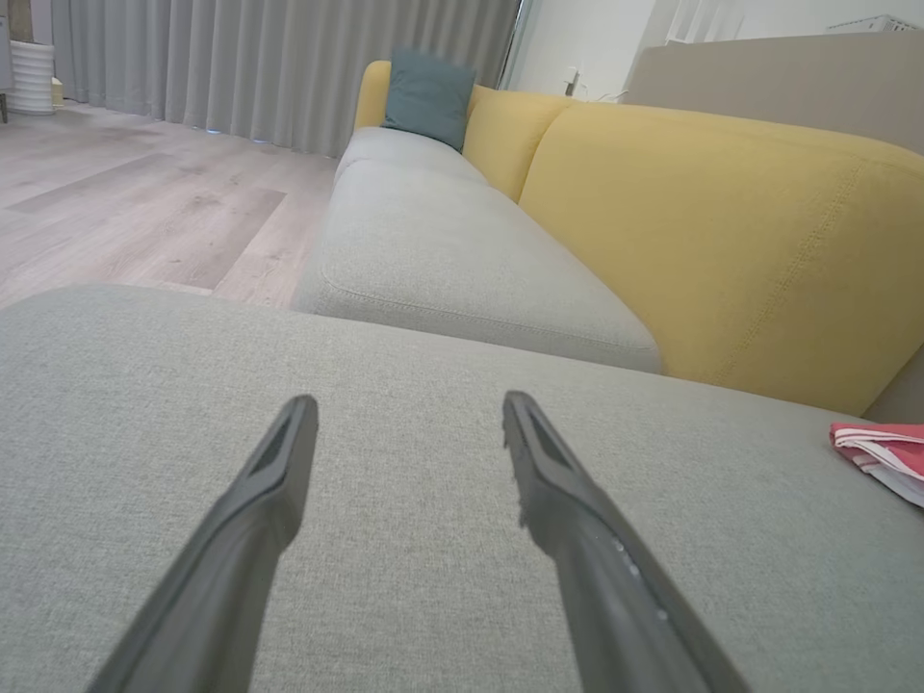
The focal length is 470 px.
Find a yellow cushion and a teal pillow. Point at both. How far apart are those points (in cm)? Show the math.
Yellow cushion: pixel (781, 239), depth: about 60.5 cm
Teal pillow: pixel (430, 83), depth: about 252.0 cm
Offset across the image: about 141.8 cm
Depth offset = 252.0 - 60.5 = 191.5 cm
Distance = sqrt(offset across the image^2 + depth offset^2) = sqrt(141.8^2 + 191.5^2) = 238.3 cm
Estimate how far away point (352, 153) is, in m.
1.751
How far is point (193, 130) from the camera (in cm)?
326.4
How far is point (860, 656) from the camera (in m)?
0.241
